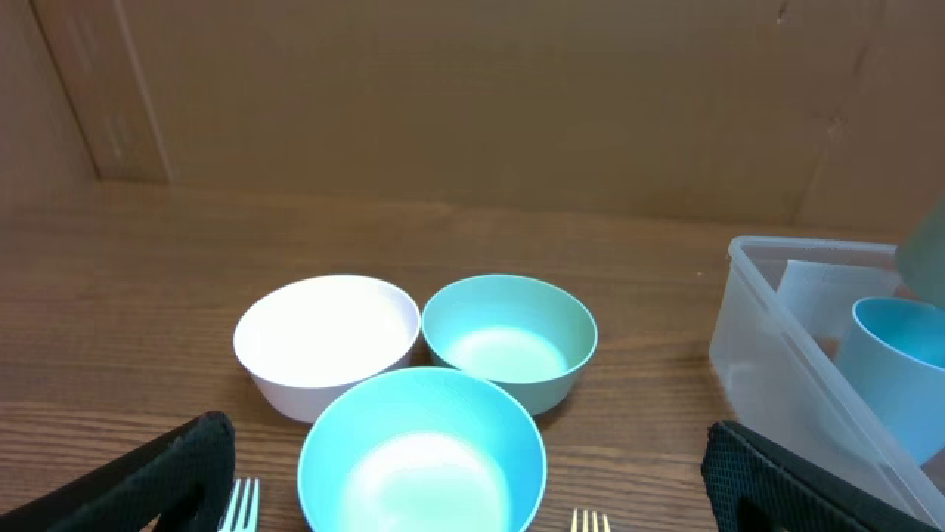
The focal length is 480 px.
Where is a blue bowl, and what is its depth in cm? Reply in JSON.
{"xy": [421, 460], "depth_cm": 27.8}
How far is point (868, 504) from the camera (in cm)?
6.2
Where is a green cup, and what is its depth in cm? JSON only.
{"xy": [510, 330], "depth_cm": 38.6}
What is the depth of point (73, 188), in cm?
61.4
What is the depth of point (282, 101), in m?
0.572
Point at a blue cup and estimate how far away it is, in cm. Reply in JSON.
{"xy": [891, 355], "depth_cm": 25.6}
